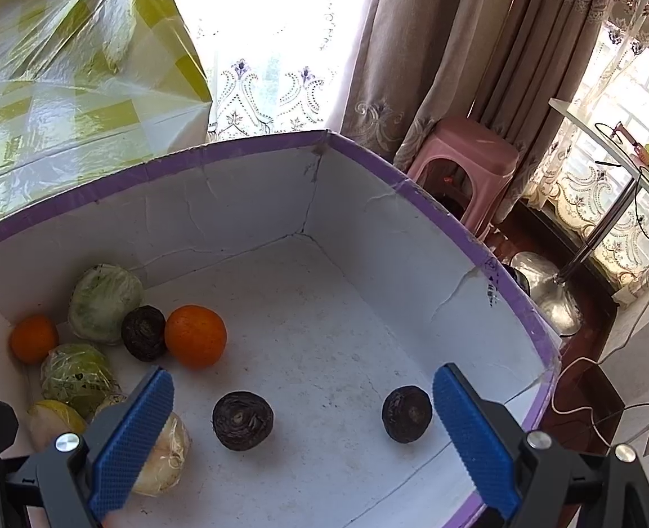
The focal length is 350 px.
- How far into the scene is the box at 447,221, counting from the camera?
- 22.3 cm
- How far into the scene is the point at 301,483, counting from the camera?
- 19.7 cm
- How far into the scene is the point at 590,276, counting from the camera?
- 128.8 cm
